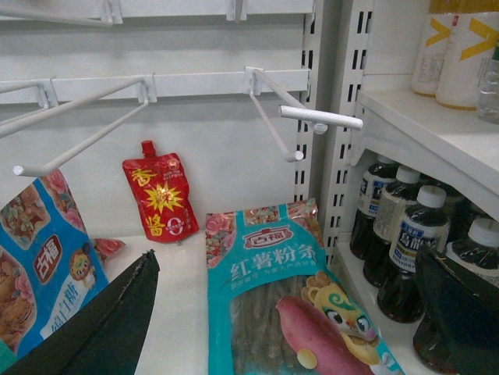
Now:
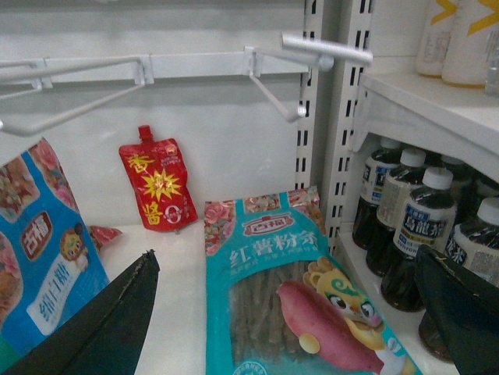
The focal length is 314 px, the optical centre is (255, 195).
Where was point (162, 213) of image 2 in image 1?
[164, 225]
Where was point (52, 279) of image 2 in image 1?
[62, 300]
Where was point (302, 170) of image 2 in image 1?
[301, 182]
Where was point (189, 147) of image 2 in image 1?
[190, 160]
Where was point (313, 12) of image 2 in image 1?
[312, 33]
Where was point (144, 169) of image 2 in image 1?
[147, 182]
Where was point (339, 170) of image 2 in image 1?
[337, 182]
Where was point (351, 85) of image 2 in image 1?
[348, 101]
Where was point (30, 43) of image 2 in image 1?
[37, 64]
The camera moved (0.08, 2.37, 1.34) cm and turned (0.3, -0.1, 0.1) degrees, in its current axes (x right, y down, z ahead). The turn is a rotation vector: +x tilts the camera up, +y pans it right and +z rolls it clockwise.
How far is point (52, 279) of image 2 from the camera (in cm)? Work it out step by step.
In image 1: (62, 300)
Lens distortion: small
Corrected for the turn = (62, 300) rotated by (-0.3, 0.1, -0.1) degrees = (63, 302)
Shift in y = 302 - 279 = 23 px
Pixels from centre = 302 - 195 = 107 px
Depth = (focal length * move down - pixels from centre * move ahead) / shift = (314 * 2.37 - 107 * 1.34) / 23 = (744.18 - 143.38) / 23 = 600.8 / 23 = 26.1 cm
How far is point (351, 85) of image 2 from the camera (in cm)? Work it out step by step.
In image 1: (348, 101)
Lens distortion: small
Corrected for the turn = (348, 101) rotated by (-0.3, 0.1, -0.1) degrees = (348, 103)
Shift in y = 103 - 85 = 18 px
Pixels from centre = 103 - 195 = -92 px
Depth = (focal length * move down - pixels from centre * move ahead) / shift = (314 * 2.37 - (-92) * 1.34) / 18 = (744.18 - (-123.28)) / 18 = 867.46 / 18 = 48.2 cm
